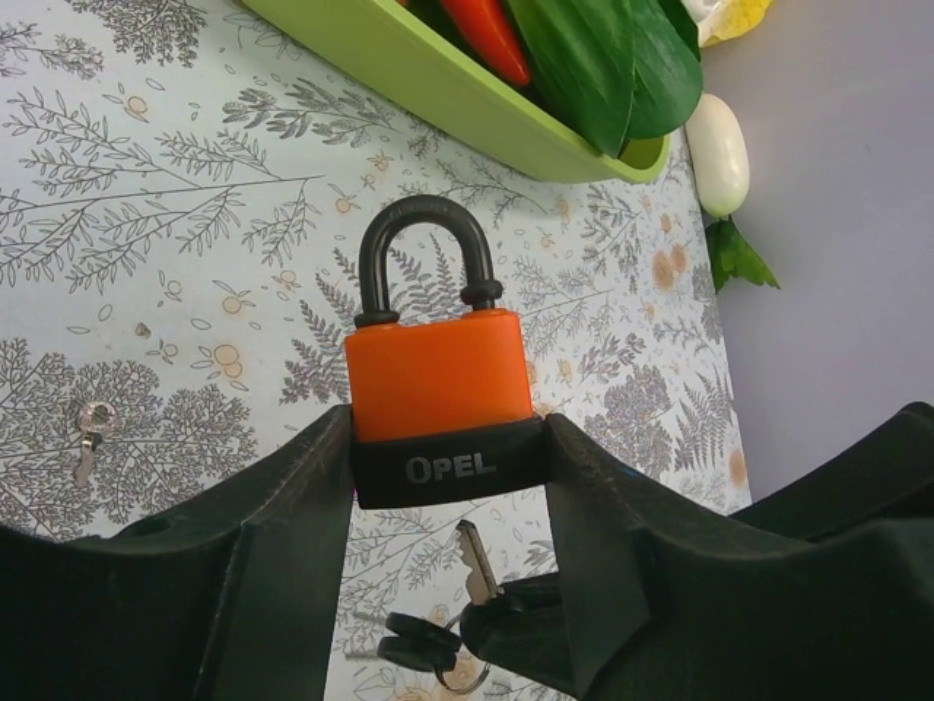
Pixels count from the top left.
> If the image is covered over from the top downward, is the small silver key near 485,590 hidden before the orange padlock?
no
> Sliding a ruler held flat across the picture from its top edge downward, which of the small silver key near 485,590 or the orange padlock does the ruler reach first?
the orange padlock
